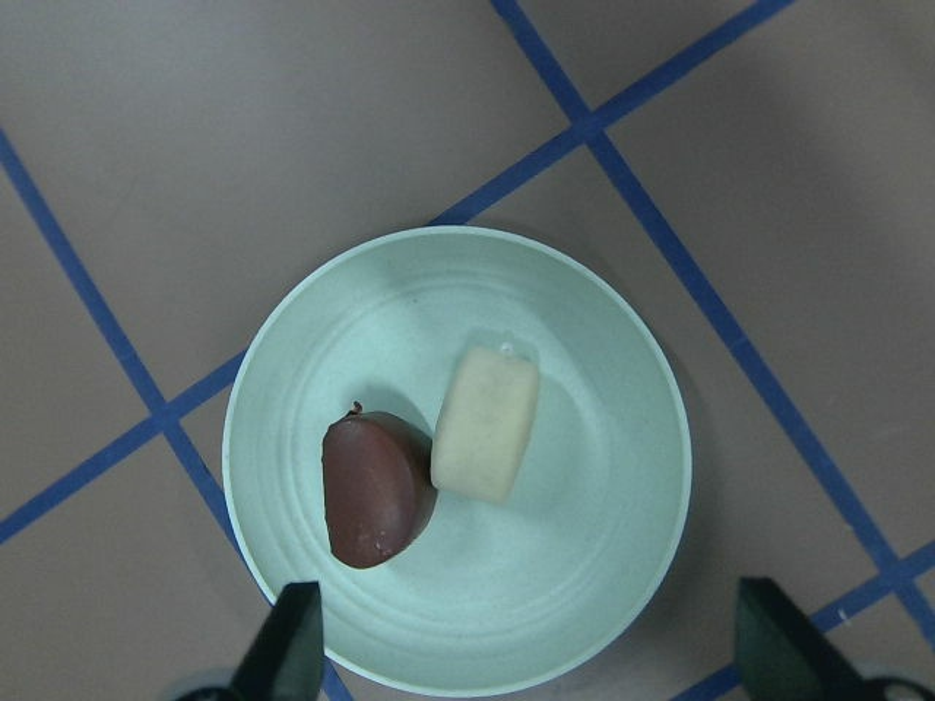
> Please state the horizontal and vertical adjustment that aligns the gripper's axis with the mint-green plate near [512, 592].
Right by 0.006 meters; down by 0.065 meters.
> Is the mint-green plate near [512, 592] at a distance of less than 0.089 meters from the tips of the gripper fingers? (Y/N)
N.
